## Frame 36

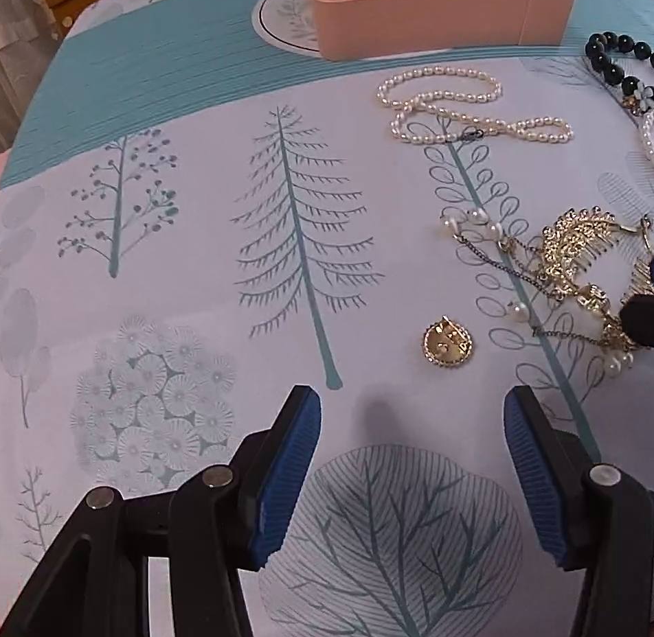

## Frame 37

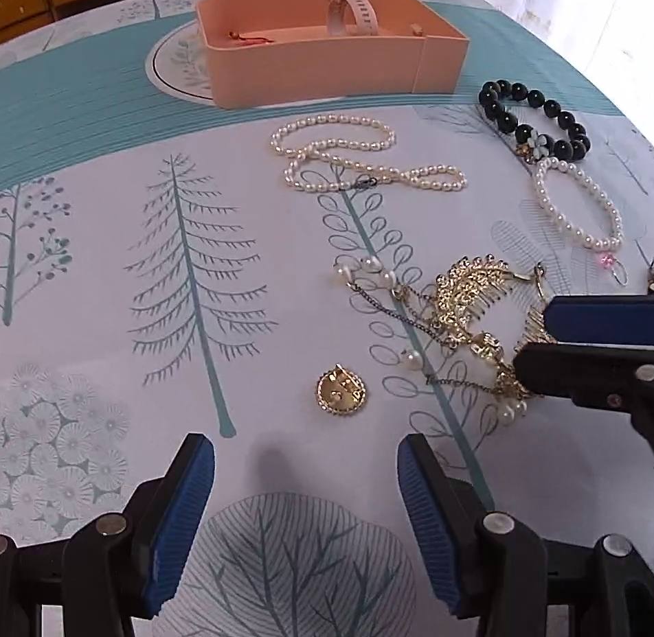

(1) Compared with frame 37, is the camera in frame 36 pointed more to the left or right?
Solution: Left
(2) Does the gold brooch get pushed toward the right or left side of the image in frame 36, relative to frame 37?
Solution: Right
